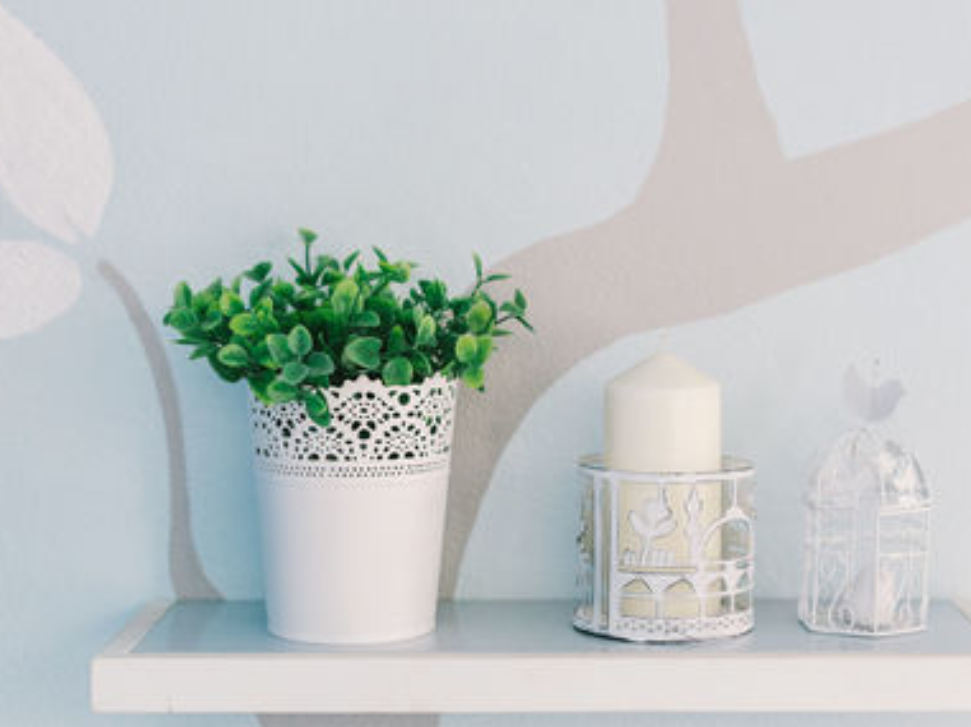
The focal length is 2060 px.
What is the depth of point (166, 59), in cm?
128.5
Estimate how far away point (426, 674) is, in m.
1.179
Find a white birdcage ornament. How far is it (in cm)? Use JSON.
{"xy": [867, 529], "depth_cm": 125.5}
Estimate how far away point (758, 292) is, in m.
1.306
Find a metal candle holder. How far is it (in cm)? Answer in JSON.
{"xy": [666, 552], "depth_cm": 121.3}
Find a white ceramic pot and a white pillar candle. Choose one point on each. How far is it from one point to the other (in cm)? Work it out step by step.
White ceramic pot: pixel (355, 511), depth ≈ 119.6 cm
White pillar candle: pixel (663, 442), depth ≈ 121.4 cm
Difference across the image ≈ 18.4 cm
Depth difference = 121.4 - 119.6 = 1.8 cm
Distance = √(difference across the image² + depth difference²) = √(18.4² + 1.8²) = 18.5 cm
